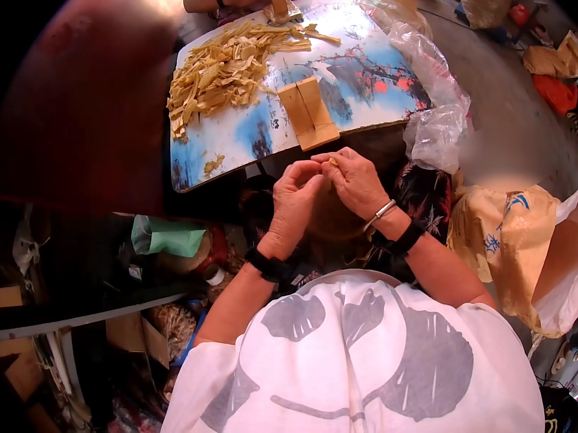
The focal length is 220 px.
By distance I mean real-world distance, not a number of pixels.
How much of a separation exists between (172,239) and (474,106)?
1386 millimetres

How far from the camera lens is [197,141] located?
461mm

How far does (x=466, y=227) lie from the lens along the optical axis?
0.52 m

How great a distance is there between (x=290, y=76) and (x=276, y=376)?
52.3 centimetres

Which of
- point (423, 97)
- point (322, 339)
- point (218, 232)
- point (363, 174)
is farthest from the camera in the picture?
point (218, 232)

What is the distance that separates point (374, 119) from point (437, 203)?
20.1 centimetres

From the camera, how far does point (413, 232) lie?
0.902 ft

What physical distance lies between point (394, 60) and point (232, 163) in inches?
17.00

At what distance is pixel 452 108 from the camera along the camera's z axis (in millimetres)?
280

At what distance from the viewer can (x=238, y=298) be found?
30.3 centimetres

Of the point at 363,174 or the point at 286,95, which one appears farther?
the point at 286,95

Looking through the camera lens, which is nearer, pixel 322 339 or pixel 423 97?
pixel 322 339

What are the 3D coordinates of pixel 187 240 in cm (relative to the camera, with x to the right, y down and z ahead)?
(-36.4, 7.9, 73.2)

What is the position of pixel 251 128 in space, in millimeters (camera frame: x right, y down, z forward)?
(-79, -182, 430)

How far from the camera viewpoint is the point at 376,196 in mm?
296

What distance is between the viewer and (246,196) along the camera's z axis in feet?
1.62

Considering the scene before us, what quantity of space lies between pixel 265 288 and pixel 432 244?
0.25 meters

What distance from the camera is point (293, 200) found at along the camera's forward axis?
319 mm

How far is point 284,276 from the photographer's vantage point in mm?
343

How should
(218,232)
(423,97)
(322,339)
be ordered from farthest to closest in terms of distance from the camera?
(218,232) → (423,97) → (322,339)

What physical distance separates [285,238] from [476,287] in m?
0.29

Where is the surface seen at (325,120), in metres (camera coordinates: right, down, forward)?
(0.064, -0.180, 0.384)
